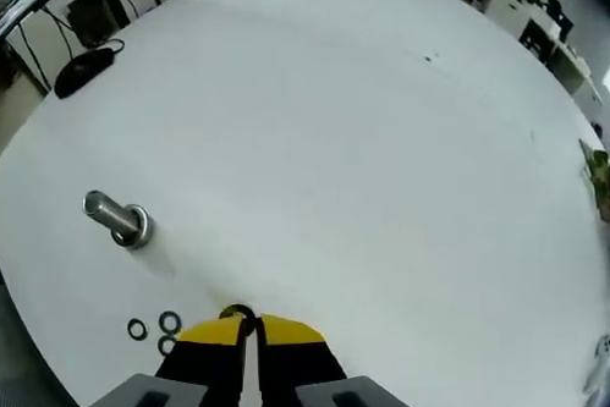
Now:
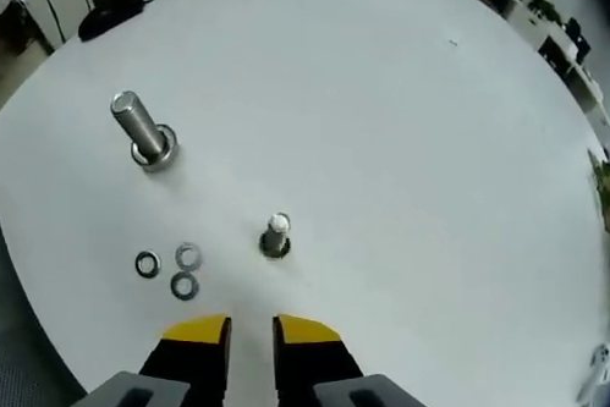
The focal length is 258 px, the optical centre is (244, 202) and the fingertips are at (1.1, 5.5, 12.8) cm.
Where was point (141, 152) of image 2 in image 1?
[119, 233]
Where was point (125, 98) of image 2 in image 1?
[95, 198]
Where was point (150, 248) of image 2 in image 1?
[138, 318]
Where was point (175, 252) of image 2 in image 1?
[159, 320]
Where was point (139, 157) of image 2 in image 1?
[119, 237]
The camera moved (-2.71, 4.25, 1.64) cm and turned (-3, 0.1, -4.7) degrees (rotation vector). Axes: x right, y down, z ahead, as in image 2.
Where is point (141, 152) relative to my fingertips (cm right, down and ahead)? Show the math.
Same point in image 1: (119, 233)
Lens distortion: too large to triangulate
Depth: about 17.5 cm
Right of the camera: about -7.5 cm
Down from the camera: about -3.7 cm
Offset = (right, down, depth) - fingertips = (-7.5, -3.7, 17.5) - (1.1, 5.5, 12.8) = (-8.6, -9.2, 4.7) cm
Between the fingers? no
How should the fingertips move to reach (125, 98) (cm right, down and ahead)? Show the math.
Same point in image 1: (95, 198)
Lens distortion: too large to triangulate
Depth: about 13.3 cm
Right of the camera: about -7.1 cm
Down from the camera: about -6.2 cm
Offset = (right, down, depth) - fingertips = (-7.1, -6.2, 13.3) - (1.1, 5.5, 12.8) = (-8.2, -11.7, 0.5) cm
Between the fingers? no
